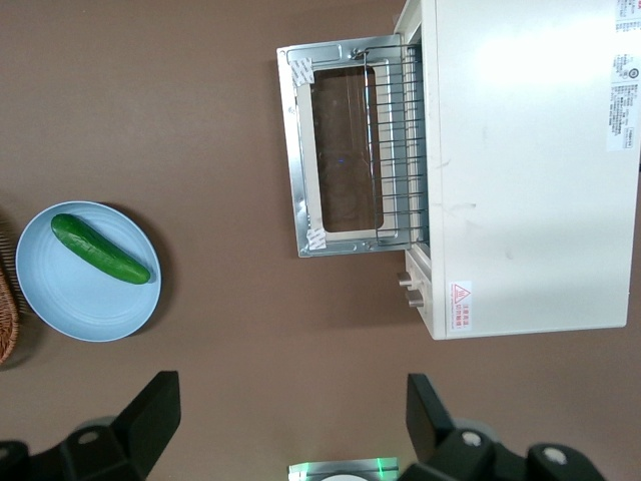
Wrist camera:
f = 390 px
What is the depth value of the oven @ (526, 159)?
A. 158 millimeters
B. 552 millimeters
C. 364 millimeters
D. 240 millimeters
C
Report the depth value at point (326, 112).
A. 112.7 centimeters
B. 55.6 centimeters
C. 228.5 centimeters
B
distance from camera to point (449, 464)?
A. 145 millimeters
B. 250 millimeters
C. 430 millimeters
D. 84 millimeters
D
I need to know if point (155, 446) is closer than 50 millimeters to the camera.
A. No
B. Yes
A
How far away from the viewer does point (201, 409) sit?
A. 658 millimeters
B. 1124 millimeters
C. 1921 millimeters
A
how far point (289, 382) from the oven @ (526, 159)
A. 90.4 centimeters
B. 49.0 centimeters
B
